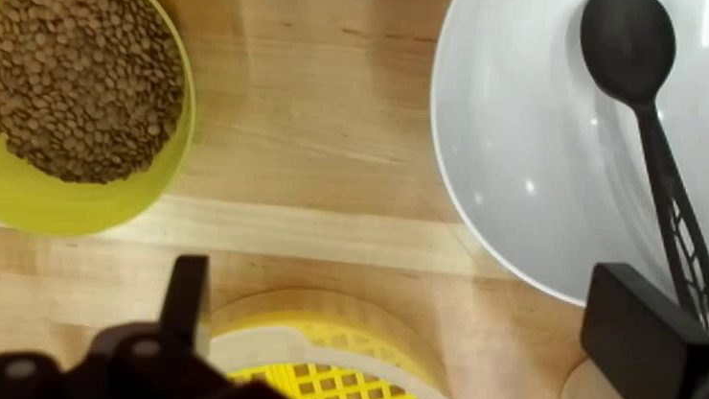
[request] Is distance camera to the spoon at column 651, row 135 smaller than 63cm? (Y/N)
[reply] Y
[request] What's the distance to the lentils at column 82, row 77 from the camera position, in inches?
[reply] Somewhere near 11.6in.
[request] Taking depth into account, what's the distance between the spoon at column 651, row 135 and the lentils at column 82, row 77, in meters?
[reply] Best guess: 0.234m.
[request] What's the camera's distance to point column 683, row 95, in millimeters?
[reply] Somewhere near 312mm.
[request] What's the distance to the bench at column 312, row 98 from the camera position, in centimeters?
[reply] Its depth is about 31.6cm.
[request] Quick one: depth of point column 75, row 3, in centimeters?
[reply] Maybe 28.5cm.
